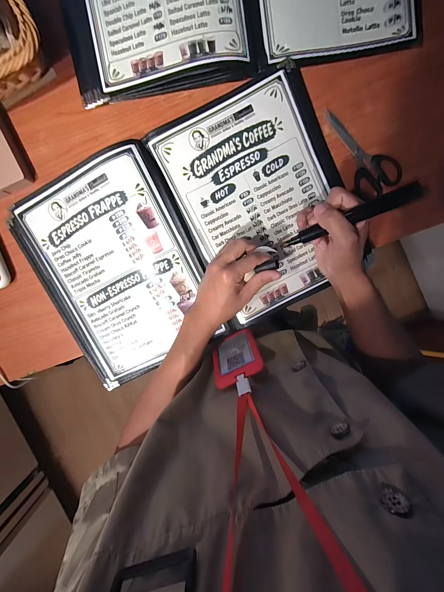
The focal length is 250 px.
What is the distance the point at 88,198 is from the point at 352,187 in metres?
0.392

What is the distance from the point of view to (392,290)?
1427mm

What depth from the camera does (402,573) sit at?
0.124 metres

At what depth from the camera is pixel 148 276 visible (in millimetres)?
382

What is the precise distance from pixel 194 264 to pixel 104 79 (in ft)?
0.940

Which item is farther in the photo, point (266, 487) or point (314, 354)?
point (314, 354)

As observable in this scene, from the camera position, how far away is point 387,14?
1.163 feet

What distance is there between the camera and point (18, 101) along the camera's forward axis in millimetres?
383

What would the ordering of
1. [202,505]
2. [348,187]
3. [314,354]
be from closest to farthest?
[202,505], [314,354], [348,187]

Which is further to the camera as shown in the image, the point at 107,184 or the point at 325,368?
the point at 107,184

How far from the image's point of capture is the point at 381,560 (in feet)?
0.430

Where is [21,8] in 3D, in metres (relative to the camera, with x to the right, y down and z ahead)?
(-0.236, -0.337, 0.309)

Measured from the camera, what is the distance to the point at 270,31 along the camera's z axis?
0.354 m

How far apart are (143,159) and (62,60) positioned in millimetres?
195

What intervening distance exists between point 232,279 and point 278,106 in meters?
0.262

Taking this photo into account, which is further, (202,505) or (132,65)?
(132,65)

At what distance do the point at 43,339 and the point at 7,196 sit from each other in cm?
23.0

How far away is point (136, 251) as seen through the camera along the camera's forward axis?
1.231 ft

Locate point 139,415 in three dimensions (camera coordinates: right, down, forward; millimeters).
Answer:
(-111, 161, 332)

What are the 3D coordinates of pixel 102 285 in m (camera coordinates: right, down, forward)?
(-0.187, -0.016, 0.397)

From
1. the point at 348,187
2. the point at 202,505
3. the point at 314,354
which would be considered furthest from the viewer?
the point at 348,187

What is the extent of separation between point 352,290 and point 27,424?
1750mm

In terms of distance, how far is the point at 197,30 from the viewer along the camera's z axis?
0.337 meters
